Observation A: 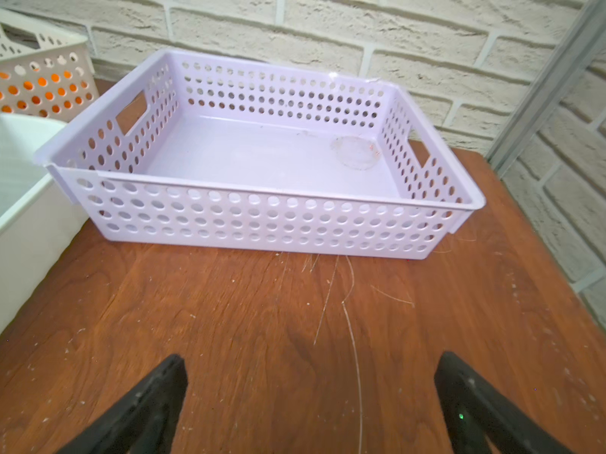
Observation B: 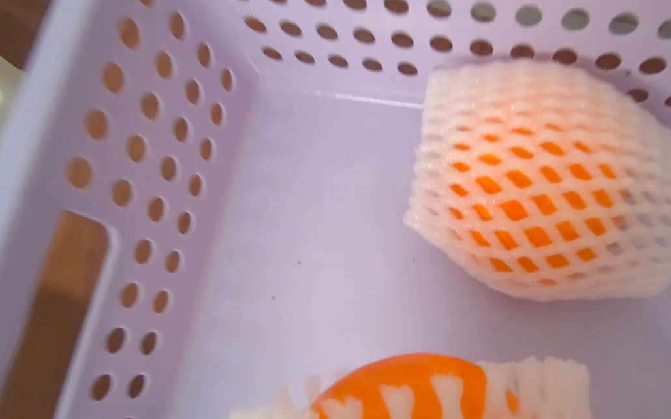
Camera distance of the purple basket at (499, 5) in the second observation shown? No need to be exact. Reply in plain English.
The camera is 5 inches from the purple basket at (499, 5) in the second observation shown.
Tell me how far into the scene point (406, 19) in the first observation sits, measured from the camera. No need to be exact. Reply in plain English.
Somewhere near 13 inches.
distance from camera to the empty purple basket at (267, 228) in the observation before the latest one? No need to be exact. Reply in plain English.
8 inches or so.
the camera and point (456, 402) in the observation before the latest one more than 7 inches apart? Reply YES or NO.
NO
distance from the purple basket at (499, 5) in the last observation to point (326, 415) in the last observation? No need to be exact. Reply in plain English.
That's roughly 5 inches.
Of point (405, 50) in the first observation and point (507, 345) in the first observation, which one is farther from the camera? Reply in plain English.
Point (405, 50) in the first observation is further.
